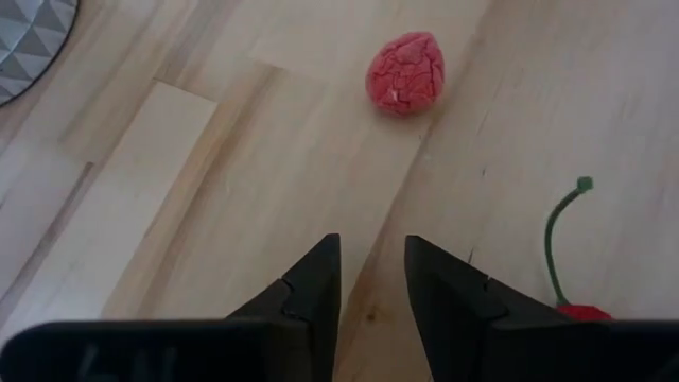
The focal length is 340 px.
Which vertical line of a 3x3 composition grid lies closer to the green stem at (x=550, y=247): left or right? Right.
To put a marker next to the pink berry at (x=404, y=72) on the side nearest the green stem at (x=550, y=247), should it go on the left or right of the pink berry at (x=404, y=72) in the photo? Right.
